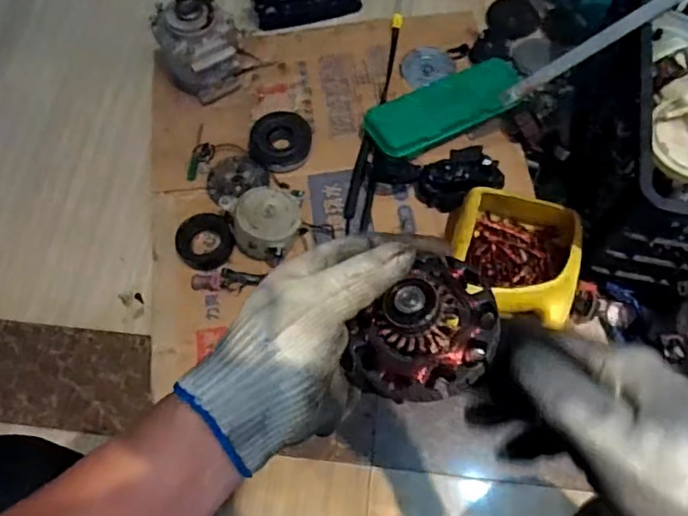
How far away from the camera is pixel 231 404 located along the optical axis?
268 millimetres

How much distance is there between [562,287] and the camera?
0.81 metres

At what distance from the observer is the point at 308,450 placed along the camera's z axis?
0.80 meters

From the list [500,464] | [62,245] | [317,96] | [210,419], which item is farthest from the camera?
[317,96]

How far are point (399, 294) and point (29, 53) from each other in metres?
1.17

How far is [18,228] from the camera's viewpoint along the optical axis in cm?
97.6

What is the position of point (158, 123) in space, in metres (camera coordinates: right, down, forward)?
(-0.336, -0.244, 1.038)

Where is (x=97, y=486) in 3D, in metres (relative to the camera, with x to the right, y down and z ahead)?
(-0.113, 0.105, 0.263)

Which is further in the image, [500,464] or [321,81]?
[321,81]

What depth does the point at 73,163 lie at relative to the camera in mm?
1031

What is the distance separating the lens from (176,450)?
27.1 centimetres

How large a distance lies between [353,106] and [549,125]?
0.35m

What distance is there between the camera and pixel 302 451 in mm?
800

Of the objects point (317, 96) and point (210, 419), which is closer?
point (210, 419)

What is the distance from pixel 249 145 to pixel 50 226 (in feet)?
1.20

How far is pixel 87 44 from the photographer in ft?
3.79

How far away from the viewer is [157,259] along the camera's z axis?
0.93 meters

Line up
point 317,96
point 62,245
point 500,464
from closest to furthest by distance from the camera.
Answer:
point 500,464 → point 62,245 → point 317,96

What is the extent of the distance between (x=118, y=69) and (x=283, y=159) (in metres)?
0.42

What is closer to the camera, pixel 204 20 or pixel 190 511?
pixel 190 511

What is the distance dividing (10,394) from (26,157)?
45.3 cm

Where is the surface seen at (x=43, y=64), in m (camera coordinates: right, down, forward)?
(-0.594, -0.384, 1.130)

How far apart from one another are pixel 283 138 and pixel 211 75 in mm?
172
